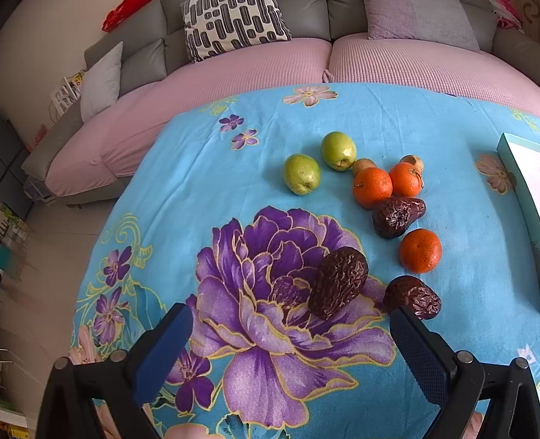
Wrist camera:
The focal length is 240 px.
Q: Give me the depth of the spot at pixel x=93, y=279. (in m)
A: 0.247 m
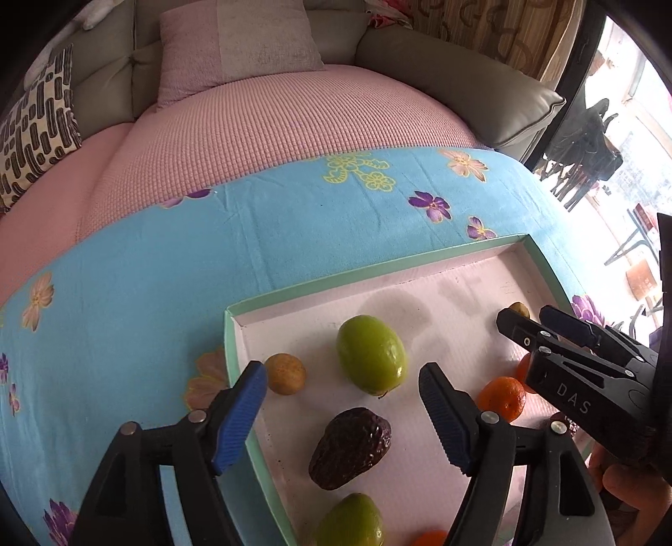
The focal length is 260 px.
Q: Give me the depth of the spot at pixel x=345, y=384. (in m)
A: 0.164 m
